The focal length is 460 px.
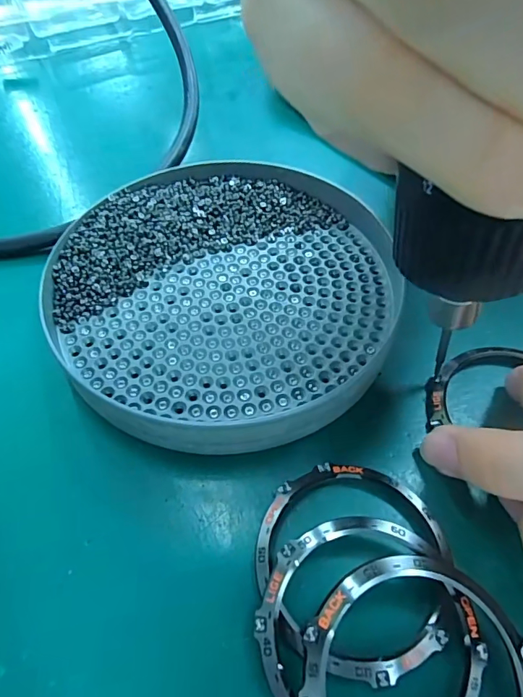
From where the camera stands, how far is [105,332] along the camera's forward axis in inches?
5.73

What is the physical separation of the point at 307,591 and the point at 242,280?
98 mm

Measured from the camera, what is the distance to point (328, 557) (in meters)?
0.10

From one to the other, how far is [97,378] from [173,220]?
6.7 centimetres

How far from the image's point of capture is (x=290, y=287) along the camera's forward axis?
0.514 feet

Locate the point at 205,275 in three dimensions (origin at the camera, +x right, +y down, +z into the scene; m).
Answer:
(-0.020, -0.026, 0.160)

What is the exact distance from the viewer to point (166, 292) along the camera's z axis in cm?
15.6

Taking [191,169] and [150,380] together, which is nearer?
[150,380]

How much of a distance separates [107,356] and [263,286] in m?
0.06

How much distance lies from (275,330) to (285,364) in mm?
13

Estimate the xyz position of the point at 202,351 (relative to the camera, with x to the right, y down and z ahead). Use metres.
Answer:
(-0.018, 0.001, 0.141)

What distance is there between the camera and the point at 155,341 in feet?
0.47

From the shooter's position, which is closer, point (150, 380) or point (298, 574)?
point (298, 574)

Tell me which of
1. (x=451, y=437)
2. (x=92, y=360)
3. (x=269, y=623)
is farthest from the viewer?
(x=92, y=360)

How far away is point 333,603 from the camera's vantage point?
0.10 m

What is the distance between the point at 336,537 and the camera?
4.21 inches

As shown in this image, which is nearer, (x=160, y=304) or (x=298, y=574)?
(x=298, y=574)

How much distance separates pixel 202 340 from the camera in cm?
14.3

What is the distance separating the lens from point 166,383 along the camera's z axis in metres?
0.13

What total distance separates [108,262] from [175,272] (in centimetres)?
2.3

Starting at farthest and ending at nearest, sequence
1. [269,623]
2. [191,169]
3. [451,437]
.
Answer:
[191,169] > [451,437] > [269,623]

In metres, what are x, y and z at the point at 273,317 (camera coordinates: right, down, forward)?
(0.004, -0.010, 0.149)

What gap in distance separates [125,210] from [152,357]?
6.0cm
